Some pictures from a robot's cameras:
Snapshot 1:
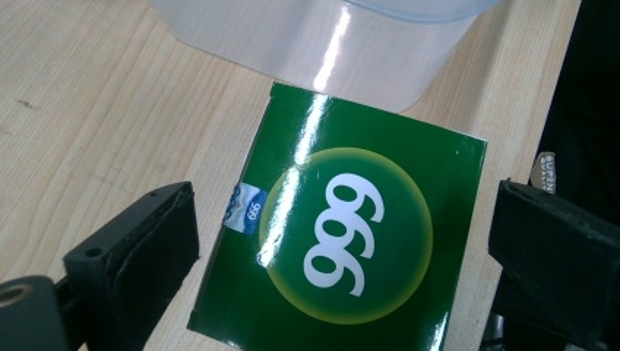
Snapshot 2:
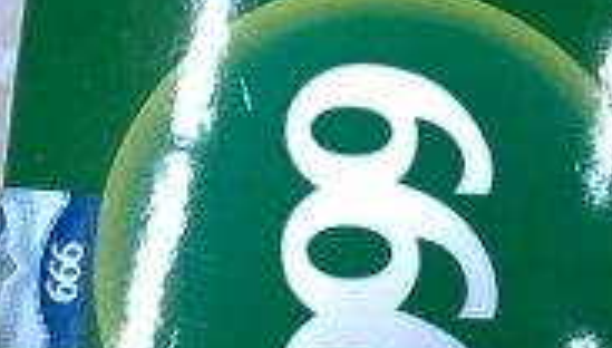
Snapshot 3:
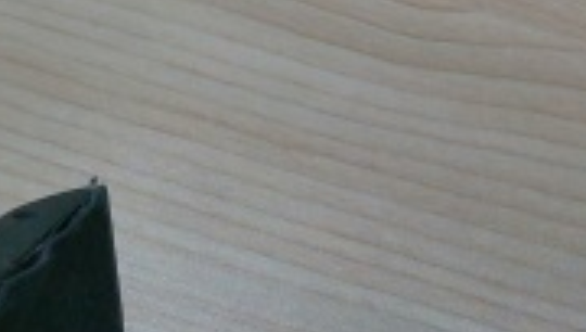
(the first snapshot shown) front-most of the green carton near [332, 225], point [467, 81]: green carton near [332, 225]
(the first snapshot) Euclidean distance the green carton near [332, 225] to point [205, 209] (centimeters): 10.6
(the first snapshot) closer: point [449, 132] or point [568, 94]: point [449, 132]
